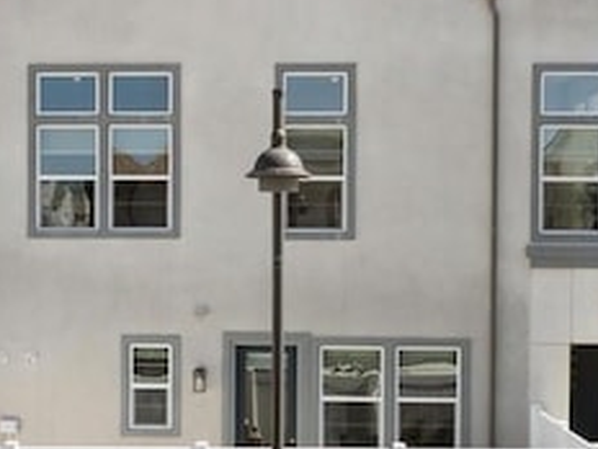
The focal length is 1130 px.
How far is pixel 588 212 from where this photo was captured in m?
14.4

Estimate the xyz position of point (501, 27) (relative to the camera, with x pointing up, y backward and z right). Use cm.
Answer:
(246, -1440, 252)

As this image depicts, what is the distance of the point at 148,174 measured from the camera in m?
14.5

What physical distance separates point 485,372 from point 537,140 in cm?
298

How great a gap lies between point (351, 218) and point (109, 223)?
311cm

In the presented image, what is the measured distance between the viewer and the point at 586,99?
14.4m

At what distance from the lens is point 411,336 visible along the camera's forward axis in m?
14.3

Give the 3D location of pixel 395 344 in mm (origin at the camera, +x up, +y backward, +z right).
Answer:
(-1524, -14307, 1218)

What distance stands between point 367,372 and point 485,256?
209cm

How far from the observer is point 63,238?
14.4m

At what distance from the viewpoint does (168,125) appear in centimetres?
1443

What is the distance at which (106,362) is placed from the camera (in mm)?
14317

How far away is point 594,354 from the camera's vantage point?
15.6 meters

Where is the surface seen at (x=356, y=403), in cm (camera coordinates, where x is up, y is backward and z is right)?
(-229, -1437, 74)

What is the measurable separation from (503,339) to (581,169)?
7.75ft

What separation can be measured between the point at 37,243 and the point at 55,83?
6.81 feet

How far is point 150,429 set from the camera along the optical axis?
562 inches

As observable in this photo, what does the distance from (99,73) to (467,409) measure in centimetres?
635
